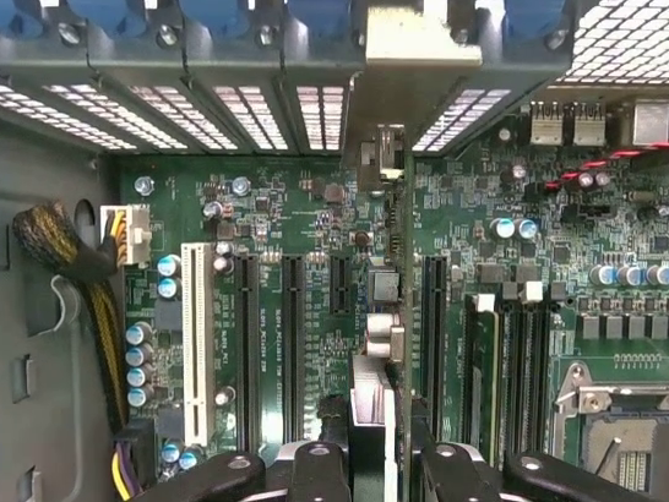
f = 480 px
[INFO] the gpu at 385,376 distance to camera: 13.6 cm
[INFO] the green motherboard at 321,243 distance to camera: 21.3 cm
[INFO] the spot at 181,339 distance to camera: 21.3 cm
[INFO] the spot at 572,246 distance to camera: 21.3 cm
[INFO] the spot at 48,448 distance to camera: 16.8 cm
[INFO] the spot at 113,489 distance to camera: 20.9 cm
